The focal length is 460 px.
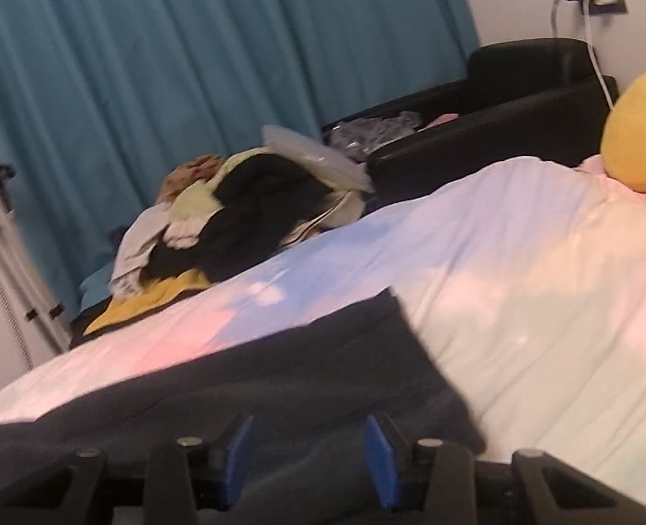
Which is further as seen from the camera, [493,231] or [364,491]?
[493,231]

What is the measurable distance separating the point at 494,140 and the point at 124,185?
113.2 centimetres

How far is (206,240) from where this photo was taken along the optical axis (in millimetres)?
1007

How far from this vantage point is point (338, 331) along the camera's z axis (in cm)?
37.4

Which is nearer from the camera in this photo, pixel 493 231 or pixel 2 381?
pixel 493 231

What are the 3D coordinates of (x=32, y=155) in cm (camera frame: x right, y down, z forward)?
(-95.4, -38.4, 127.7)

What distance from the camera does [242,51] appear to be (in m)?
1.347

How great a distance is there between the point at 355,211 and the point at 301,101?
55.6cm

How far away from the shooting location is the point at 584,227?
388mm

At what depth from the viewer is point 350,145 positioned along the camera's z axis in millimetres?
1340

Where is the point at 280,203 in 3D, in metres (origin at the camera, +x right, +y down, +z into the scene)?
(-0.100, -0.140, 1.076)

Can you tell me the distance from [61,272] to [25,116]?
1.799 ft

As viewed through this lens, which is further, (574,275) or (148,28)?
(148,28)

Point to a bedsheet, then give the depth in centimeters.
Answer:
[536,311], 32.8 centimeters

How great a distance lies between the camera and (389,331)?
35.6 cm

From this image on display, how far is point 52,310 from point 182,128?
70.6 cm

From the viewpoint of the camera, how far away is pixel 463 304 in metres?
0.366

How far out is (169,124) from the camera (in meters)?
1.400
